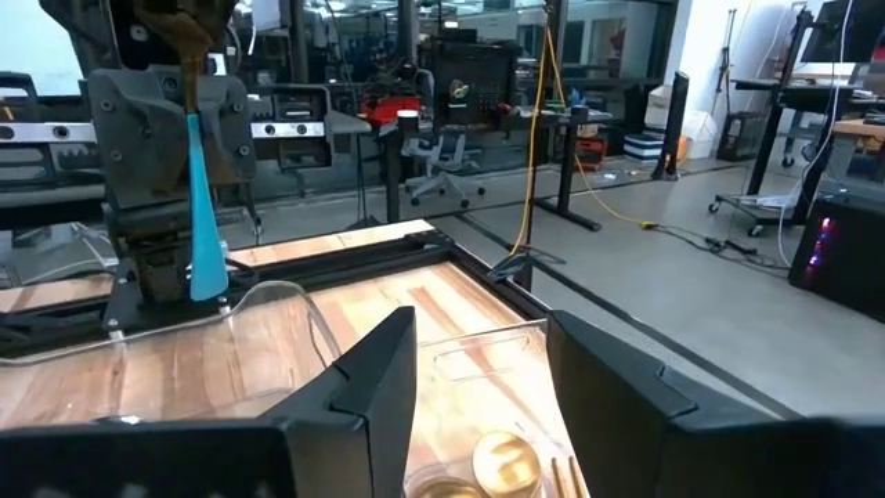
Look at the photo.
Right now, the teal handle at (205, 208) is 18.6 cm from the gripper tips.
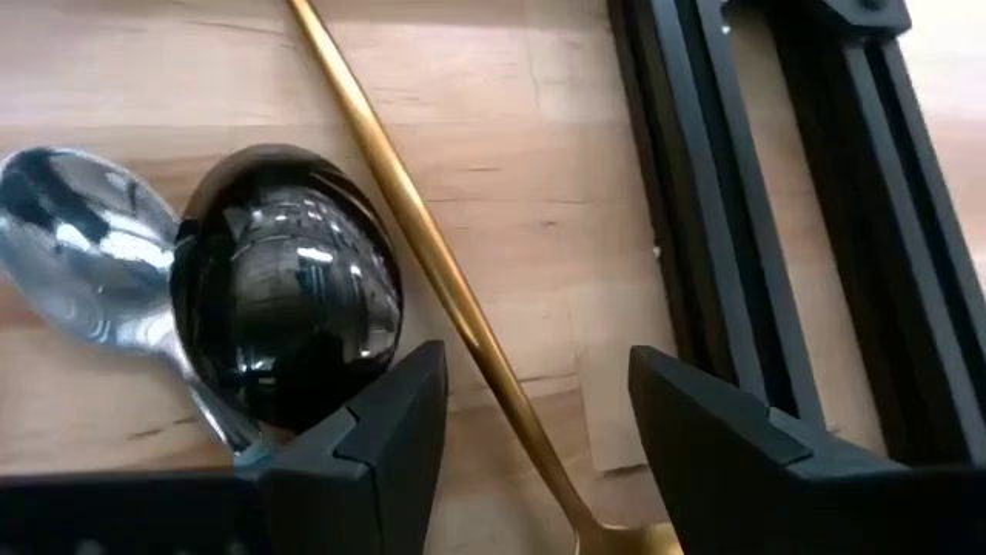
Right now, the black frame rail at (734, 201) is 5.8 cm from the gripper tips.
